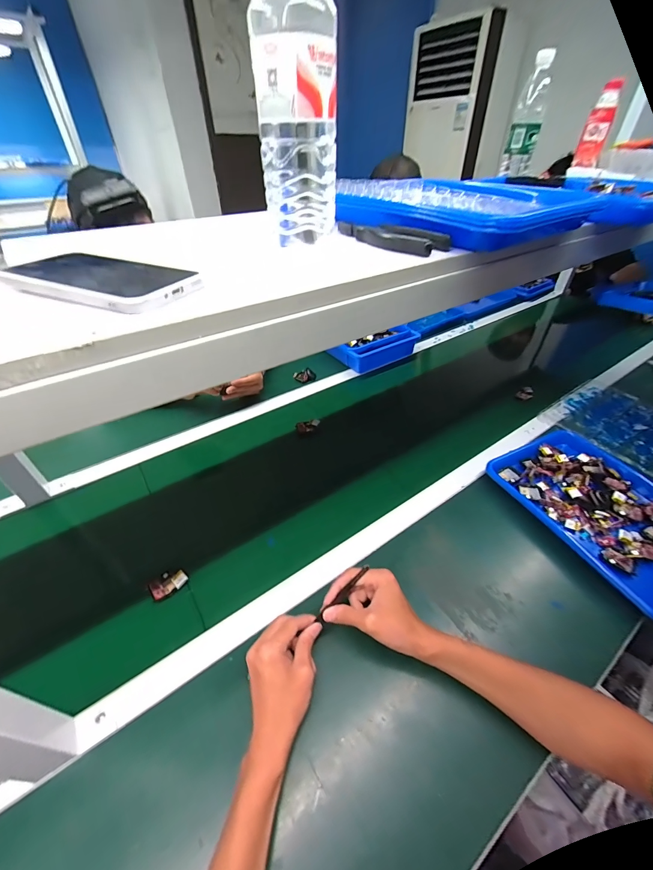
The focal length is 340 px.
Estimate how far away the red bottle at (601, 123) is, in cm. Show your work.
Edge pixels: (616, 78), (583, 167)
True size ≈ 26.9 cm
Size in pixels = √((616 − 583)² + (167 − 78)²) = 95 px
Depth = focal length × true size ÷ size in pixels = 340 × 26.9 ÷ 95 = 96.3 cm
